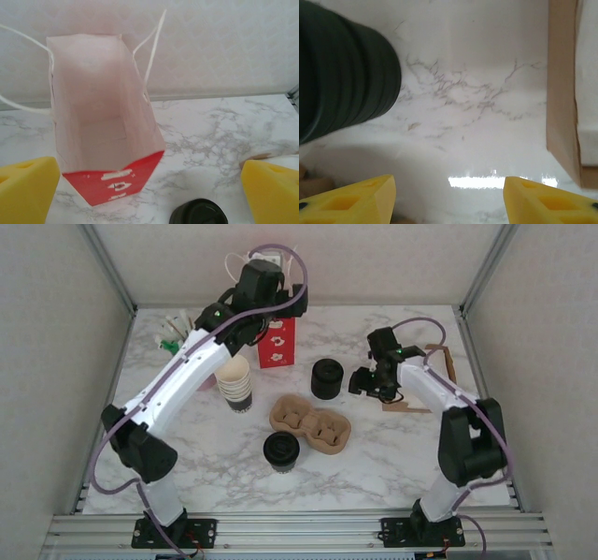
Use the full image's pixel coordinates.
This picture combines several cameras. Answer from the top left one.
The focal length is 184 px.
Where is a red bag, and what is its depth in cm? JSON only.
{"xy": [100, 121], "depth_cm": 49.7}
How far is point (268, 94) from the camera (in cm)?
64.2
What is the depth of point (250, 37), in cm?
43.8
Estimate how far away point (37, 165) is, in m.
0.079
